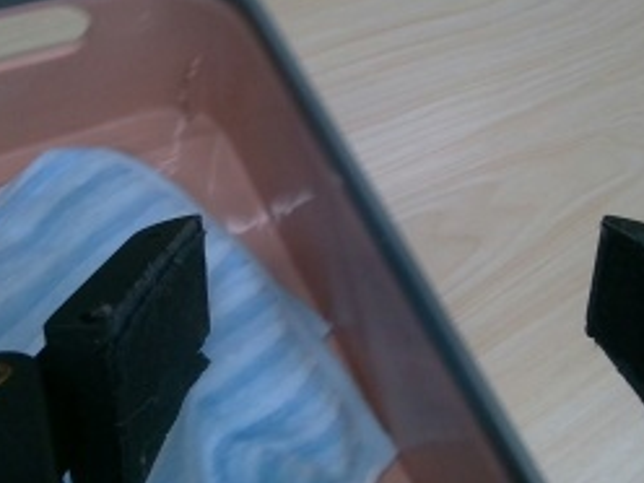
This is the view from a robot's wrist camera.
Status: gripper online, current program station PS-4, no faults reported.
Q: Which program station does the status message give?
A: The status message gives program station PS-4.
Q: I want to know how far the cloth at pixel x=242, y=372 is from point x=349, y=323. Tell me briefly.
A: Approximately 5.3cm.
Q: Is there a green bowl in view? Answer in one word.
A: No
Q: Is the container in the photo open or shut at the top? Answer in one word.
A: Open
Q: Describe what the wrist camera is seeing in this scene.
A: A pinkish-brown plastic bin with a dark rim sits on a light wood-grain surface, and a blue and white striped cloth lies inside it. Black gripper fingers are visible at the left and right sides of the view.
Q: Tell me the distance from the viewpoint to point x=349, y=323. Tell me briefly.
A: Roughly 23.2cm.
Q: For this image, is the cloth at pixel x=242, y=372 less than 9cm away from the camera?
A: No.
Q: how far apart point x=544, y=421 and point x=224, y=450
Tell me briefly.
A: Just about 15.0cm.
